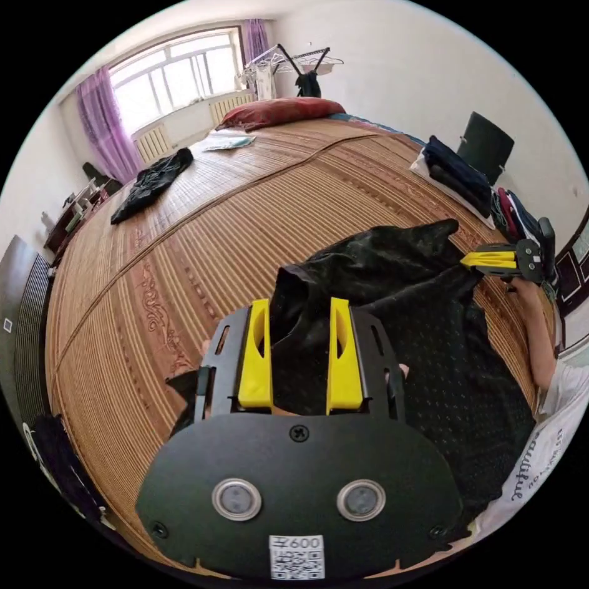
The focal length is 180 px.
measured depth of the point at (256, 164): 22.6 inches
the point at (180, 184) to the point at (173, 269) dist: 20.9 inches
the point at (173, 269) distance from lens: 14.5 inches
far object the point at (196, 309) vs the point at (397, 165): the point at (397, 165)
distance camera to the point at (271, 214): 16.9 inches
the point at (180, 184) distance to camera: 23.5 inches
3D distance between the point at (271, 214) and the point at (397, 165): 21.3 inches
